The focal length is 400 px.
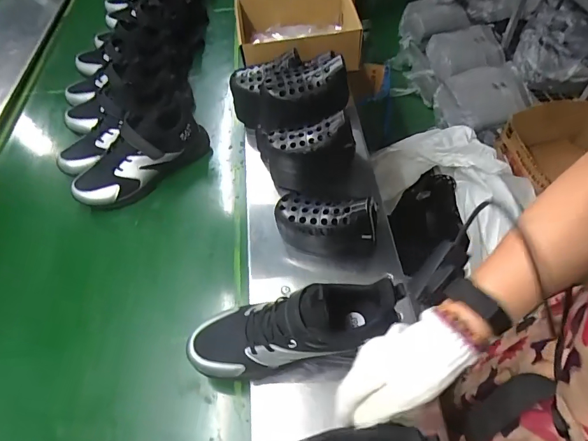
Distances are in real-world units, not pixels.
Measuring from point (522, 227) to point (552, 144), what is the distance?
0.992m

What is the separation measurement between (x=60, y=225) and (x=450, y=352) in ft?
2.487

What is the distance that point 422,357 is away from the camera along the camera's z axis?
0.356m

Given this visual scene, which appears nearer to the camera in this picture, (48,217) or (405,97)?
(48,217)

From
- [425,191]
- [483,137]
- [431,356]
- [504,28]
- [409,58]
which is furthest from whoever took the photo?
[409,58]

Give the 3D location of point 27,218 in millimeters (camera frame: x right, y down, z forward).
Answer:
(-518, -4, 768)

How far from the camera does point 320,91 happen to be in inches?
24.27

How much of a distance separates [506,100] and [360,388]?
1402 mm

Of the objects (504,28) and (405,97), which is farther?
(405,97)

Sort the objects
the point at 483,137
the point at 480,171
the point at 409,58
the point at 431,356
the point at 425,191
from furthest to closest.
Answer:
the point at 409,58, the point at 483,137, the point at 425,191, the point at 480,171, the point at 431,356

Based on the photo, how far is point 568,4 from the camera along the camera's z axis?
142.4 centimetres

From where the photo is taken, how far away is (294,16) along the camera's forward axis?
1.023m

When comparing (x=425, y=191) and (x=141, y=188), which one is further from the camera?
(x=425, y=191)

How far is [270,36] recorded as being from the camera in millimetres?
942

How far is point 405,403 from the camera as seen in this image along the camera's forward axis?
1.145ft

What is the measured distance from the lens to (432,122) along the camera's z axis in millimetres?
1951

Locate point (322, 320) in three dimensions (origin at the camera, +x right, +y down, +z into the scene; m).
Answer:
(0.032, 0.113, 0.450)

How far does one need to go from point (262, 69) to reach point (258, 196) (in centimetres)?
85.7

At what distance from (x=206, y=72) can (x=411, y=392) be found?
92.3 cm

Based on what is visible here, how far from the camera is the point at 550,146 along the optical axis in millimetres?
1144

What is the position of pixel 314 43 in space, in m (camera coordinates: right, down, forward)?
(0.043, -0.369, 0.827)

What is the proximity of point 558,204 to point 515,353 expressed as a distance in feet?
0.621

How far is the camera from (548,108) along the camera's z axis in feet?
3.576
